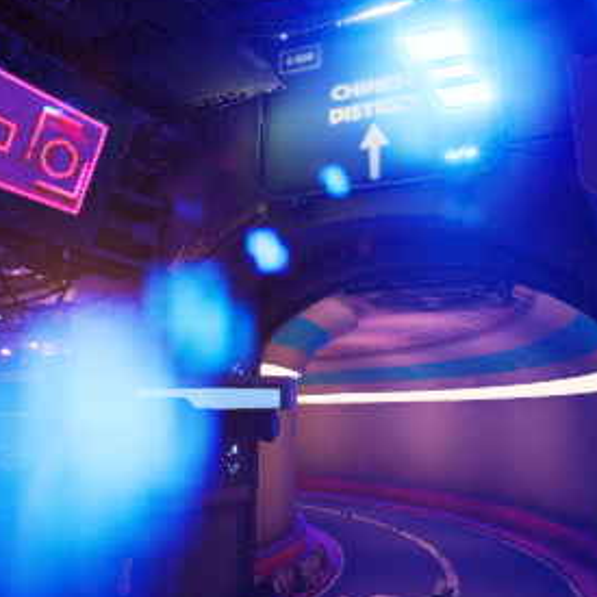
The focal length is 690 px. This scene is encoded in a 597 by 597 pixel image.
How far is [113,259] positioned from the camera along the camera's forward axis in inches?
835

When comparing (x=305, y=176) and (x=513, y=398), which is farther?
(x=513, y=398)

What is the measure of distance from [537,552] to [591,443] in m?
6.33

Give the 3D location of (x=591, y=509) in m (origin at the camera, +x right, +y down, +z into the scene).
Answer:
(14.07, 9.82, 34.75)

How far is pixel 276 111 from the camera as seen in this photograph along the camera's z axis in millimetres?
21878

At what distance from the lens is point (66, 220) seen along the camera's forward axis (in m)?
19.1

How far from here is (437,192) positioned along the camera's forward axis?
19.8m

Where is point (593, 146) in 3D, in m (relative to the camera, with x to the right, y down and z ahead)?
(5.76, -3.02, 13.21)

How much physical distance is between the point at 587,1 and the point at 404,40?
19.4 metres

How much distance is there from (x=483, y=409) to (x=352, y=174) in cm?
3196

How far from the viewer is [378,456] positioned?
5945cm

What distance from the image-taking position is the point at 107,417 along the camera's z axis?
77.8 ft

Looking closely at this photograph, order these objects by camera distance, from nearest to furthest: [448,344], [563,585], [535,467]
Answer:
[563,585] < [535,467] < [448,344]

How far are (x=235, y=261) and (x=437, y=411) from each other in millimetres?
34953

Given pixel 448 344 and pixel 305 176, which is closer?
pixel 305 176

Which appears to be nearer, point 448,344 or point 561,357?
point 561,357

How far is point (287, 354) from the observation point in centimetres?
3093

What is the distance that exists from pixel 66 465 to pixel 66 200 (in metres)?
8.97

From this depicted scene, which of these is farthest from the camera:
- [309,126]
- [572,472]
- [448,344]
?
[448,344]

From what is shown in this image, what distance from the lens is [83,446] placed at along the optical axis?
932 inches

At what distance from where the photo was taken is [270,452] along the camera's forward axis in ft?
98.7

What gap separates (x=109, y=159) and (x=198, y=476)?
417 inches

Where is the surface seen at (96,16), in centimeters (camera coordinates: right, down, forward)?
(-501, -705, 1651)
